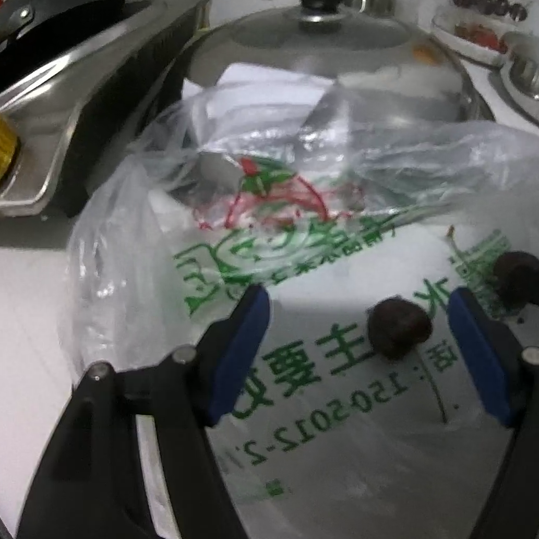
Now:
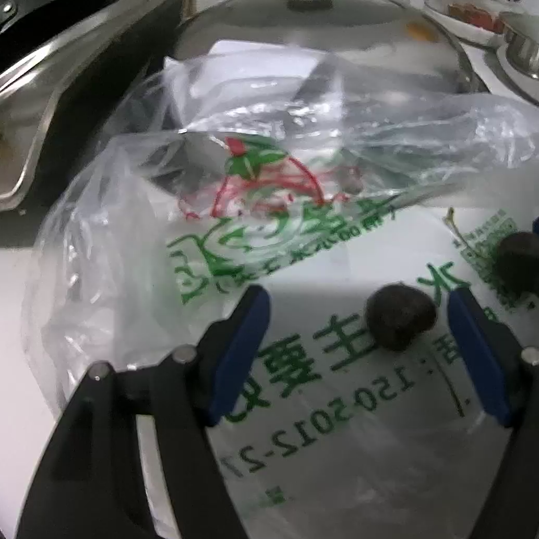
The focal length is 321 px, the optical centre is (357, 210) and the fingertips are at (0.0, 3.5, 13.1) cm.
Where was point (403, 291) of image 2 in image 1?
[400, 303]
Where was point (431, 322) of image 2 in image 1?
[426, 333]
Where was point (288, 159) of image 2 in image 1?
[296, 179]
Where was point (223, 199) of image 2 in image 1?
[235, 211]
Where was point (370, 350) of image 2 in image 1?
[367, 357]
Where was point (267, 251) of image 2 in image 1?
[275, 262]
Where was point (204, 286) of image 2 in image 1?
[215, 292]
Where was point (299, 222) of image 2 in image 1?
[305, 236]
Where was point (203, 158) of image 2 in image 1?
[216, 174]
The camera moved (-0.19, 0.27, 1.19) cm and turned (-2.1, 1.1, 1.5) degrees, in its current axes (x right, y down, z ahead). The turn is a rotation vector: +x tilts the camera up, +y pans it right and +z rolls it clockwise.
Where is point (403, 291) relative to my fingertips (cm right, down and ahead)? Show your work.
Same point in image 1: (400, 303)
Lens distortion: small
Corrected for the turn = (400, 303) rotated by (2.1, -1.1, -1.5) degrees = (396, 289)
Parallax in x = 396 − 403 = -7 px, too small to triangulate
Estimated depth ≈ 12.0 cm
Right of the camera = (x − centre x) × depth / focal length = (403 − 357) × 12.0 / 321 = 1.7 cm
Down from the camera = (y − centre y) × depth / focal length = (291 − 210) × 12.0 / 321 = 3.0 cm
Offset = (right, down, depth) − fingertips = (1.7, 3.0, 12.0) − (0.0, 3.5, 13.1) = (1.7, -0.5, -1.1) cm
Between the fingers? yes
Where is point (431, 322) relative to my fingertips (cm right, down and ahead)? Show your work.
Same point in image 1: (426, 333)
Lens distortion: small
Corrected for the turn = (426, 333) rotated by (2.1, -1.1, -1.5) degrees = (422, 318)
Parallax in x = 422 − 431 = -9 px, too small to triangulate
Estimated depth ≈ 11.9 cm
Right of the camera ≈ 3.0 cm
Down from the camera ≈ 4.4 cm
Offset = (right, down, depth) − fingertips = (3.0, 4.4, 11.9) − (0.0, 3.5, 13.1) = (3.0, 0.9, -1.2) cm
Between the fingers? maybe
